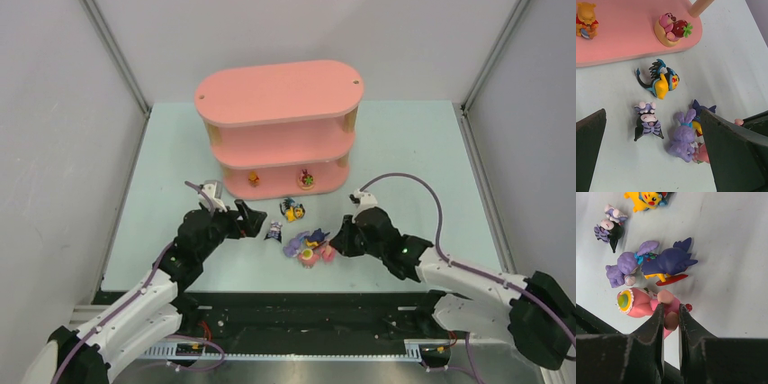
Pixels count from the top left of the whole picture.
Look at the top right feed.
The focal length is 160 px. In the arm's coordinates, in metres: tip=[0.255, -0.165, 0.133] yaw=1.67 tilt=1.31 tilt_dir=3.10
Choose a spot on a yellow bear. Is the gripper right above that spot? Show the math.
Yellow bear: at (585, 25)
Spot straight below the gripper: (615, 132)
Gap right in the image ≈ -0.070 m
Gap up in the image ≈ 0.135 m
Image right, in the arm's axes = (cos(yaw), sin(yaw)) = (cos(1.67), sin(1.67)) = (-0.099, 0.995)
Image up, in the arm's axes = (-sin(yaw), cos(yaw)) = (-0.995, -0.099)
Move = gap right × image right + gap up × image up = -0.070 × (-0.099, 0.995) + 0.135 × (-0.995, -0.099) = (-0.127, -0.083) m
Goal = tip + move = (0.255, -0.165) + (-0.127, -0.083) = (0.128, -0.248) m
Length of the move = √((-0.127)² + (-0.083)²) = 0.152 m
Lined up (within 0.02 m)? 0.152 ≥ 0.02, so no
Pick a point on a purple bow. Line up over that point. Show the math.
Purple bow: at (648, 121)
Spot straight below the gripper: (615, 132)
Gap right in the image ≈ 0.042 m
Gap up in the image ≈ 0.016 m
Image right, in the arm's axes = (cos(yaw), sin(yaw)) = (cos(1.67), sin(1.67)) = (-0.099, 0.995)
Image up, in the arm's axes = (-sin(yaw), cos(yaw)) = (-0.995, -0.099)
Move = gap right × image right + gap up × image up = 0.042 × (-0.099, 0.995) + 0.016 × (-0.995, -0.099) = (-0.020, 0.040) m
Goal = tip + move = (0.255, -0.165) + (-0.020, 0.040) = (0.235, -0.125) m
Length of the move = √((-0.020)² + 0.040²) = 0.045 m
Lined up before the move (within 0.02 m)? 0.045 ≥ 0.02, so no
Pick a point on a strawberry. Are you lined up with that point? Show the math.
Strawberry: at (674, 29)
Spot straight below the gripper: (615, 132)
Gap right in the image ≈ 0.073 m
Gap up in the image ≈ 0.180 m
Image right, in the arm's axes = (cos(yaw), sin(yaw)) = (cos(1.67), sin(1.67)) = (-0.099, 0.995)
Image up, in the arm's axes = (-sin(yaw), cos(yaw)) = (-0.995, -0.099)
Move = gap right × image right + gap up × image up = 0.073 × (-0.099, 0.995) + 0.180 × (-0.995, -0.099) = (-0.186, 0.055) m
Goal = tip + move = (0.255, -0.165) + (-0.186, 0.055) = (0.069, -0.110) m
Length of the move = √((-0.186)² + 0.055²) = 0.194 m
Lined up (within 0.02 m)? 0.194 ≥ 0.02, so no
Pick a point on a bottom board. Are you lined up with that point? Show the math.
Bottom board: at (624, 43)
Spot straight below the gripper: (615, 132)
Gap right in the image ≈ -0.007 m (measured in the arm's xy plane; from this camera angle, the point appears right of the landing spot)
Gap up in the image ≈ 0.146 m
Image right, in the arm's axes = (cos(yaw), sin(yaw)) = (cos(1.67), sin(1.67)) = (-0.099, 0.995)
Image up, in the arm's axes = (-sin(yaw), cos(yaw)) = (-0.995, -0.099)
Move = gap right × image right + gap up × image up = -0.007 × (-0.099, 0.995) + 0.146 × (-0.995, -0.099) = (-0.145, -0.021) m
Goal = tip + move = (0.255, -0.165) + (-0.145, -0.021) = (0.110, -0.186) m
Length of the move = √((-0.145)² + (-0.021)²) = 0.147 m
Lined up (within 0.02 m)? 0.147 ≥ 0.02, so no
